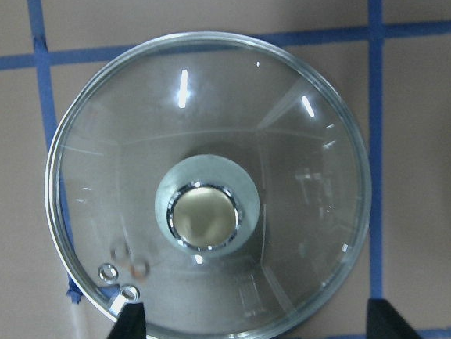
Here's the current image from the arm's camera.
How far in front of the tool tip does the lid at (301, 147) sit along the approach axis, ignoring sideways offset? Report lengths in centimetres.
Close to 12.4 cm.
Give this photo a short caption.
Clear round lid seen from above
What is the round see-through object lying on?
A surface marked with blue lines
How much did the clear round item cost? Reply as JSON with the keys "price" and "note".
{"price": null, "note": "The photo can't show what it cost."}
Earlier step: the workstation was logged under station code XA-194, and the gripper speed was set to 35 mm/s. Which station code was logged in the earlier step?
The station code logged was XA-194.
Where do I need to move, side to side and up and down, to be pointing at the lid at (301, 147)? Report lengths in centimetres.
The move is 4.6 cm right and 6.9 cm up.
